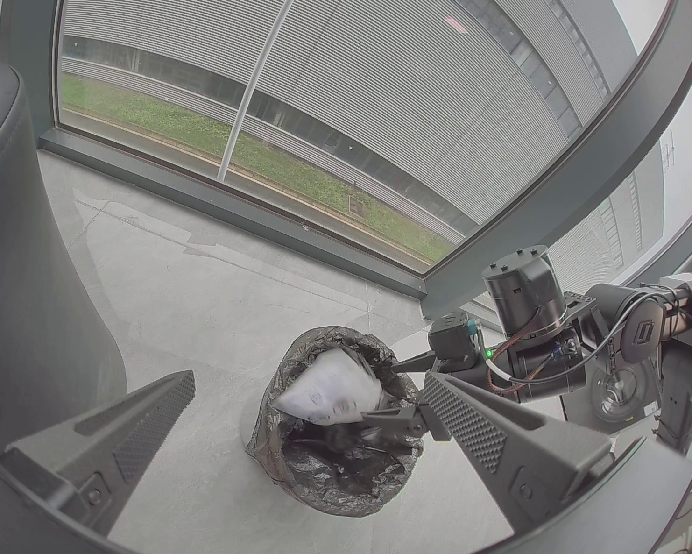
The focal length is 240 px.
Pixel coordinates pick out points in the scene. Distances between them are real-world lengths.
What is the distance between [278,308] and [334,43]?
0.599 m

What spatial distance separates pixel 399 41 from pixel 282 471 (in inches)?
28.15

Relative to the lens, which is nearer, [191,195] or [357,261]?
[191,195]

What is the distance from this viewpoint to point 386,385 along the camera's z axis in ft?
1.177

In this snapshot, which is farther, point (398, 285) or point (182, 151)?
point (398, 285)

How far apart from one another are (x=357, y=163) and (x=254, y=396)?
58.5 centimetres

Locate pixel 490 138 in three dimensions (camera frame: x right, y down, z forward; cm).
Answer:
(39.2, -34.6, 53.5)

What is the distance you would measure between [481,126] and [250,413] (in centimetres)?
82.5

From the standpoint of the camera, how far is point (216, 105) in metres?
0.425

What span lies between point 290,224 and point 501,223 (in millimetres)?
665

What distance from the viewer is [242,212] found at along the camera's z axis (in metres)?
0.593

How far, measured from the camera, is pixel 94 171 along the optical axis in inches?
15.58

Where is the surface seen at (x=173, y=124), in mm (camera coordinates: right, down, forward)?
(-417, -379, 434)

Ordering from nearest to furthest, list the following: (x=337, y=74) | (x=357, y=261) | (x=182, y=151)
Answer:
(x=337, y=74)
(x=182, y=151)
(x=357, y=261)

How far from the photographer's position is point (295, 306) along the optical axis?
1.961 feet

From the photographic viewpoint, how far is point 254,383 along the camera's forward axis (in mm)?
444

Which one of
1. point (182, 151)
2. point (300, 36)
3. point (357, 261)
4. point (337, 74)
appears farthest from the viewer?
point (357, 261)

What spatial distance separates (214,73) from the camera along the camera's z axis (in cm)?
36.5

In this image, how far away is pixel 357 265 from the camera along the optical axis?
0.762m

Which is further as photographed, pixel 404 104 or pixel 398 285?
pixel 398 285

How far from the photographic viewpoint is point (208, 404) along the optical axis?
1.216ft

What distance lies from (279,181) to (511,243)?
0.705m

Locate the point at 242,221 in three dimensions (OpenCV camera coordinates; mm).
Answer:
(-274, -148, 597)
